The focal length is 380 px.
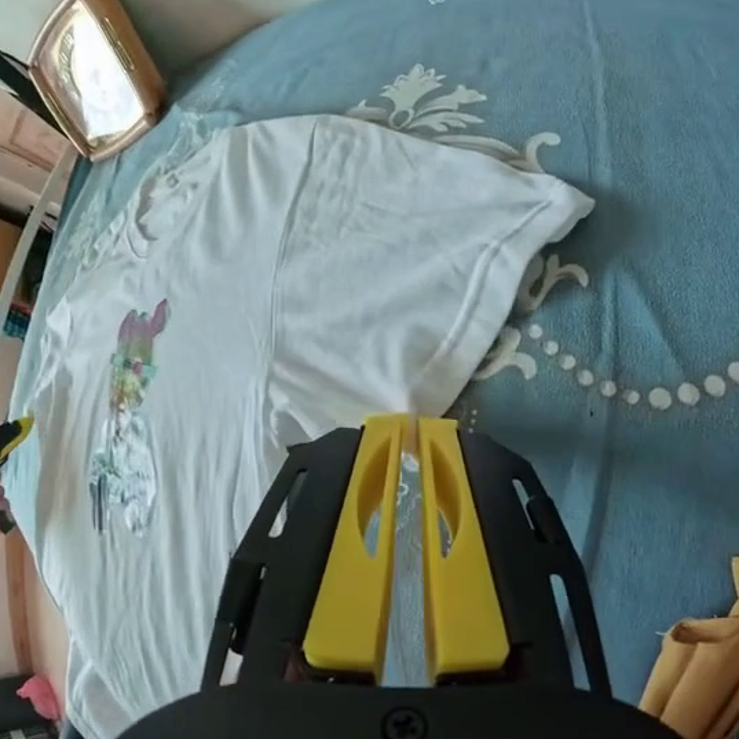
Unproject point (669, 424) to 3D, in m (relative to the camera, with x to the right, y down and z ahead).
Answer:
(0.155, 0.023, 0.160)

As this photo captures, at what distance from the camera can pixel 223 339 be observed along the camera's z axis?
0.35 meters

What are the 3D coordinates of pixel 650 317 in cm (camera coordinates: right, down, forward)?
(15.5, -3.5, 18.0)

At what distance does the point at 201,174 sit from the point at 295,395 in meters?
0.39

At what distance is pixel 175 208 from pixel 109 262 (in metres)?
0.20

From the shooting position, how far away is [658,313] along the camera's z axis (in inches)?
6.99

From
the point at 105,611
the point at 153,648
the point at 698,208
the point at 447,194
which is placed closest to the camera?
the point at 698,208

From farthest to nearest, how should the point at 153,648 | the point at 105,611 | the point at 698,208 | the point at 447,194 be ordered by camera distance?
the point at 105,611 > the point at 153,648 > the point at 447,194 > the point at 698,208

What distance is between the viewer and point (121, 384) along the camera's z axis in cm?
44.7

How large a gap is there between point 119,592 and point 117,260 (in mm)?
489

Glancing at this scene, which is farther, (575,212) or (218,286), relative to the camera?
(218,286)

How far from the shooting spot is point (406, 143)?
0.29m

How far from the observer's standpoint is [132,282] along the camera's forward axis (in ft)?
1.63

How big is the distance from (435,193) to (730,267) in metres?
0.20

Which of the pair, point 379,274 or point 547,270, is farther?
point 379,274

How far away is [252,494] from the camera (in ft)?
0.92

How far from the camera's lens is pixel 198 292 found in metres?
0.39

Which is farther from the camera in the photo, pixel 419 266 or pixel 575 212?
pixel 419 266

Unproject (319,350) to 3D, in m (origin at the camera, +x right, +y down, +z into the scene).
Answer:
(-0.036, -0.015, 0.282)

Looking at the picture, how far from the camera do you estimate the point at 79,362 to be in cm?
55.0

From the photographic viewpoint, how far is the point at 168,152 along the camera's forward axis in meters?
0.59

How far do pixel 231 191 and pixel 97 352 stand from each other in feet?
1.07

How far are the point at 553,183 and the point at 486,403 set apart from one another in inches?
6.02
